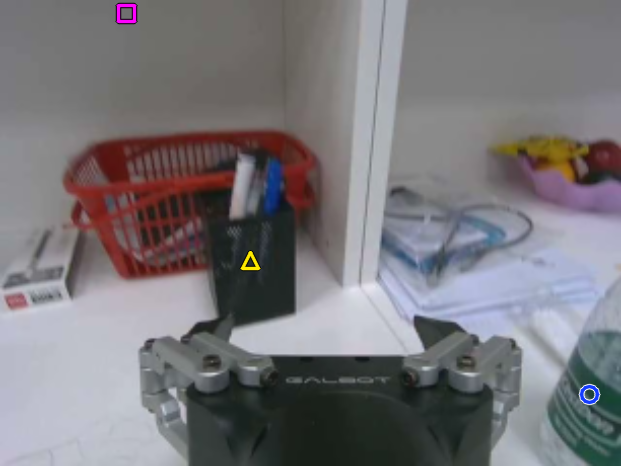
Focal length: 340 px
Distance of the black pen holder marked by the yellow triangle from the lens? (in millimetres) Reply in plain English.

280mm, roughly.

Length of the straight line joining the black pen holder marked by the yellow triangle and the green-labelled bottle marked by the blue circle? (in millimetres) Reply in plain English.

It's about 228mm.

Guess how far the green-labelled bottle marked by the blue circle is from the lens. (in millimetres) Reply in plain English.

That's 172mm.

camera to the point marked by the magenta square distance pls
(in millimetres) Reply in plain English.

That's 385mm.

